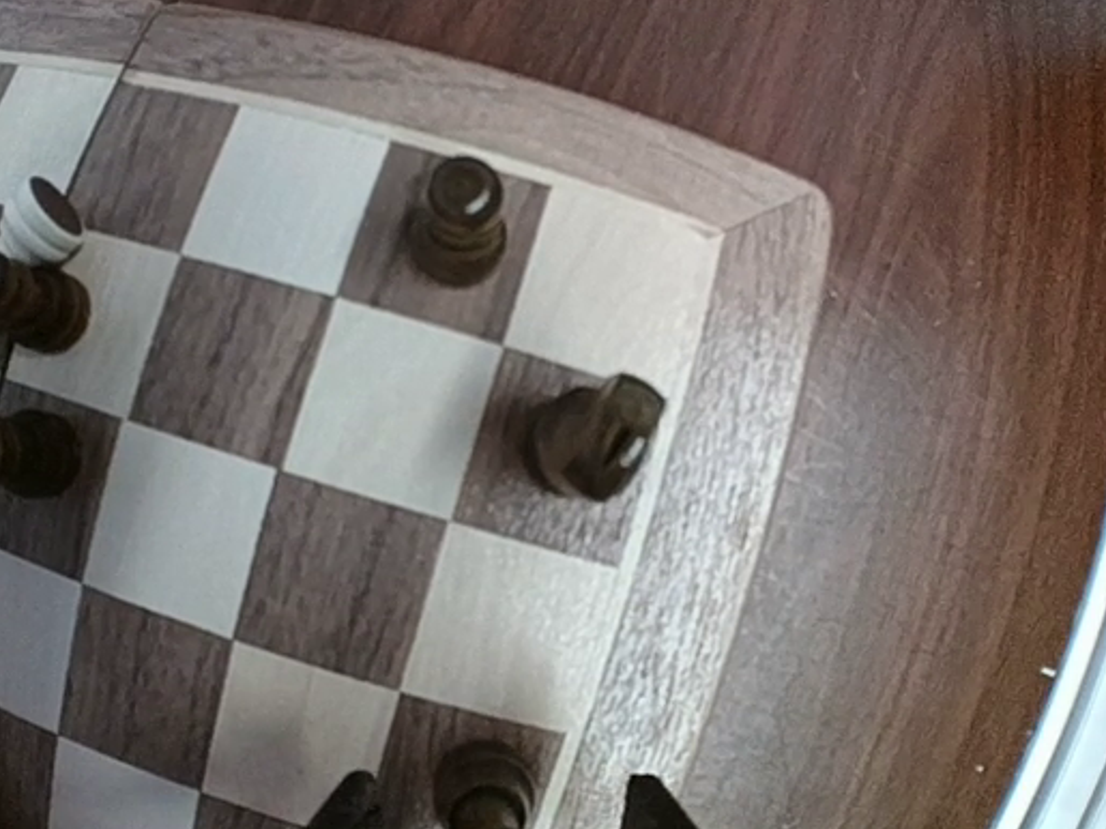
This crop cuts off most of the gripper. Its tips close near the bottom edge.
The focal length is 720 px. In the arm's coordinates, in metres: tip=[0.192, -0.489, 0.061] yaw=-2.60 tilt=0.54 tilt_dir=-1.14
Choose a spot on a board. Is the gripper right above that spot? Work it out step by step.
Board: pixel (301, 574)
Going straight down, the gripper lands at: (504, 808)
Error right in the image ~ -0.033 m
Error up in the image ~ 0.033 m
Image right, in the arm's axes = (cos(yaw), sin(yaw)) = (cos(-2.60), sin(-2.60)) = (-0.857, -0.516)
Image up, in the arm's axes = (-sin(yaw), cos(yaw)) = (0.516, -0.857)
Move = error right * image right + error up * image up = -0.033 * (-0.857, -0.516) + 0.033 * (0.516, -0.857) = (0.045, -0.011) m
Target = tip + move = (0.192, -0.489) + (0.045, -0.011) = (0.237, -0.500) m
Length of the move = sqrt(0.045**2 + (-0.011)**2) = 0.046 m
Lined up (within 0.02 m)? 0.046 >= 0.02, so no
